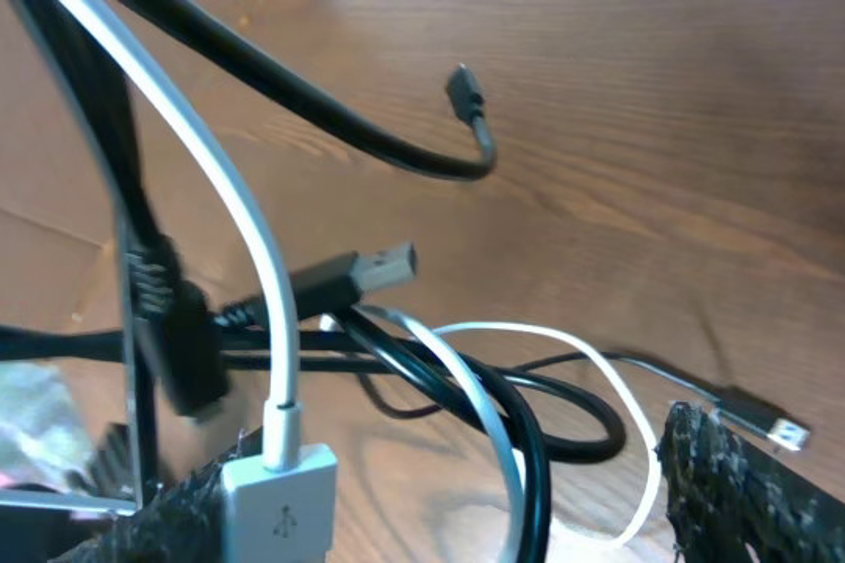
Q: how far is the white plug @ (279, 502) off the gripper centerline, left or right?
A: left 3.1 cm
